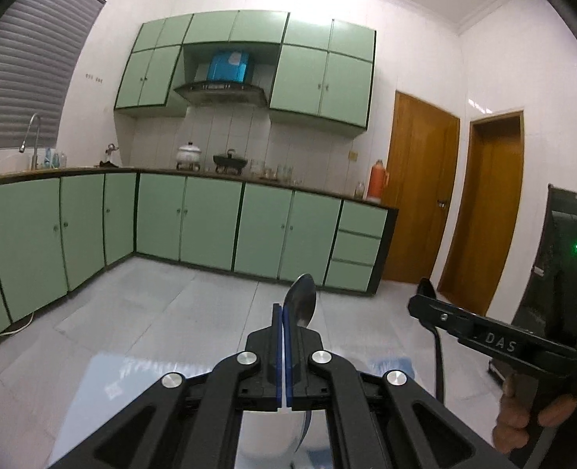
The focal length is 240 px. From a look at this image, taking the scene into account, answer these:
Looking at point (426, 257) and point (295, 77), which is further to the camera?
point (426, 257)

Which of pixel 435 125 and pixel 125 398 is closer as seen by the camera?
pixel 125 398

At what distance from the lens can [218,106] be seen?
2.097m

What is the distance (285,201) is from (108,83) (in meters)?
2.064

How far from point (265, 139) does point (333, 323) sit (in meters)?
1.714

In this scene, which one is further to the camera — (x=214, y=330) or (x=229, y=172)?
(x=229, y=172)

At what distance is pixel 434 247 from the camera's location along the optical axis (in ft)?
7.878

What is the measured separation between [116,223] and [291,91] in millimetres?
1699

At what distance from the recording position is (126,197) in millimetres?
1609

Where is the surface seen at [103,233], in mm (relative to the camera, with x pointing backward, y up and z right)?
(-1356, 28, -1329)

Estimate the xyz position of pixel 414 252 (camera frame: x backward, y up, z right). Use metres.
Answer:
(-2.415, -0.187, 1.399)

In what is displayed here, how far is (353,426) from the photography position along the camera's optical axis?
0.151 ft

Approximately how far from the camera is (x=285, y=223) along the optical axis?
179.4 centimetres

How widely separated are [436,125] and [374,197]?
1314 millimetres

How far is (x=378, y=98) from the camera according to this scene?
2.055 meters

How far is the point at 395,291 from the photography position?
2192mm

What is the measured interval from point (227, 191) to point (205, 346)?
1.120 metres

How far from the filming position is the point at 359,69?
1593mm

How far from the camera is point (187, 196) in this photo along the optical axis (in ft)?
5.760

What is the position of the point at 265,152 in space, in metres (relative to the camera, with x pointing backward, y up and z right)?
(-2.200, 0.777, -0.218)

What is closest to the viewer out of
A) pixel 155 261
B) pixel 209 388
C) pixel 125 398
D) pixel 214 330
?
pixel 209 388

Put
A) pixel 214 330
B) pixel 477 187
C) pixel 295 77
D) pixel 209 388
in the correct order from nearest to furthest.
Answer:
pixel 209 388
pixel 214 330
pixel 295 77
pixel 477 187

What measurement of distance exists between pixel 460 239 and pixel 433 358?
163.2 centimetres
